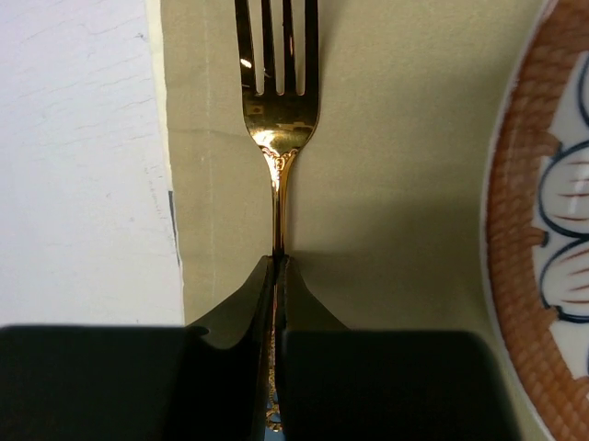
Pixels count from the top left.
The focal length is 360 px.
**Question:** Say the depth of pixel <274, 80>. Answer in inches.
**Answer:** 4.8 inches

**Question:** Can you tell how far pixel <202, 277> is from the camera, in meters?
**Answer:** 0.177 meters

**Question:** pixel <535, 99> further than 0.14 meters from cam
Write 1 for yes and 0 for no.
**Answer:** 0

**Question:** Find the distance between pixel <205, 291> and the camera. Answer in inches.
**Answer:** 7.0 inches

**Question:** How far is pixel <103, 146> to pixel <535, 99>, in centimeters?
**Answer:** 18.5 centimeters

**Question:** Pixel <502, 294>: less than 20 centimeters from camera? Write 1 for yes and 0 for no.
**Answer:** 1

